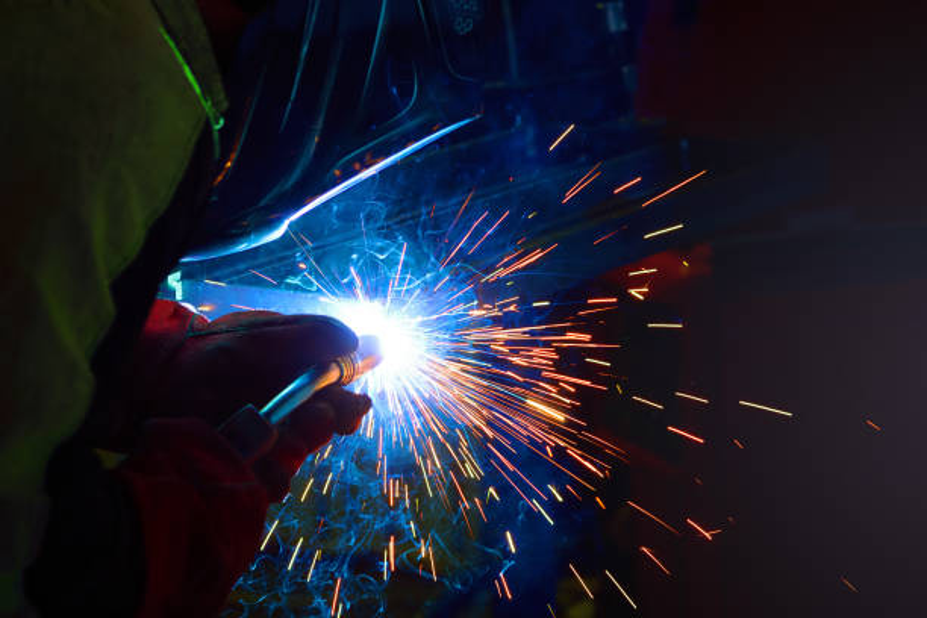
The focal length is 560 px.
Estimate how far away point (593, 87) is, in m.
0.545
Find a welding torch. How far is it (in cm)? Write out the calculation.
Position in the image: (293, 397)
Endpoints: (230, 443), (377, 343)
Apparent size = sqrt((377 - 230)**2 + (443 - 343)**2) = 178 px
Real size ~ 14.2 cm
Distance from the camera = focal length * real size / apparent size = 560 * 14.2 / 178 = 44.7 cm
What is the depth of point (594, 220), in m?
0.648
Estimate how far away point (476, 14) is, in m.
0.490
